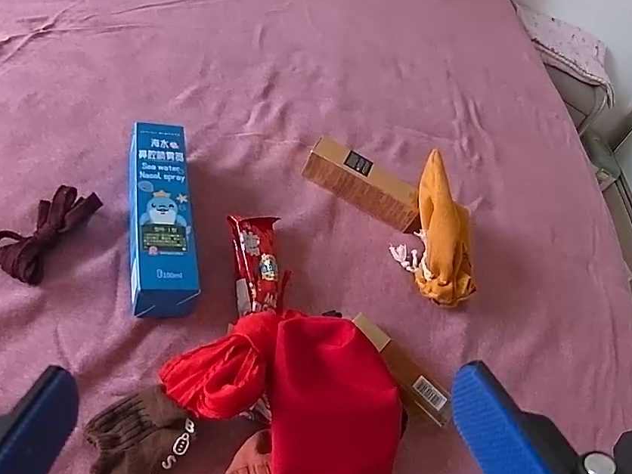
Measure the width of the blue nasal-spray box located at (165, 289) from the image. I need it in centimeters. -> ~5.0 centimeters
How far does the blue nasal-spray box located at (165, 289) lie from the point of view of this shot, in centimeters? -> ~32.9 centimeters
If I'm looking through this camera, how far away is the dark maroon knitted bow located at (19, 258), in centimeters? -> ~33.6 centimeters
